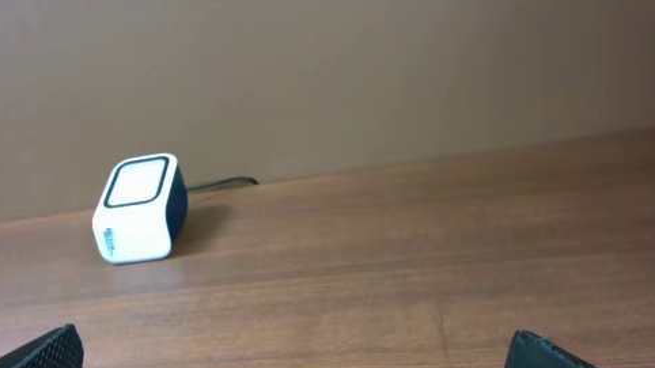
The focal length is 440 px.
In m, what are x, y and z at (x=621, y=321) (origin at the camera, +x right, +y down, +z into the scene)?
(0.206, 0.096, 0.322)

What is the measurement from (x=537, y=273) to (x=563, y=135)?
0.304m

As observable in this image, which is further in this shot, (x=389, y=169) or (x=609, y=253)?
(x=389, y=169)

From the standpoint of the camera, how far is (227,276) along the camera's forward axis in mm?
441

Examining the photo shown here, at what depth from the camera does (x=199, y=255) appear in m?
0.485

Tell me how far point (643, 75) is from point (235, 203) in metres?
0.542

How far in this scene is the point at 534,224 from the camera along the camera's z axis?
0.444m

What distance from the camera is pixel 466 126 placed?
60.4 centimetres

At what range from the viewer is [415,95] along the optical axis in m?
0.585

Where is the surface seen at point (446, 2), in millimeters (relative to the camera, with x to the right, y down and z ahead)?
(140, -216, 535)

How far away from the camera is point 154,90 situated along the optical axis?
1.882 ft

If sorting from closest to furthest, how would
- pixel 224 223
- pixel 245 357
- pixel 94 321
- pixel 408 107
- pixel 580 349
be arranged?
pixel 580 349, pixel 245 357, pixel 94 321, pixel 224 223, pixel 408 107

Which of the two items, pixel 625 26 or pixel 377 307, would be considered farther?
pixel 625 26

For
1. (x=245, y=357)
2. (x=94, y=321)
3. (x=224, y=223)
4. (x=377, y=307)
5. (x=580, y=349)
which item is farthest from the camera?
(x=224, y=223)

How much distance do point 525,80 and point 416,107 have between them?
138 mm

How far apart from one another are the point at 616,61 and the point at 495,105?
0.483 ft

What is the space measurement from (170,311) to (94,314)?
8.3 cm

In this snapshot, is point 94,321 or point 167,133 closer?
point 94,321

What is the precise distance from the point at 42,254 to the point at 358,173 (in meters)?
0.431

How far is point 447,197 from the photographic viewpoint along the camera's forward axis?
520mm

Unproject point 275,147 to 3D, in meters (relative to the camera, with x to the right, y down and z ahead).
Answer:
(-0.074, -0.051, 0.614)

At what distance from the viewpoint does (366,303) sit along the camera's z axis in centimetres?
37.5

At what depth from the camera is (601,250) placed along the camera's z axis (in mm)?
396
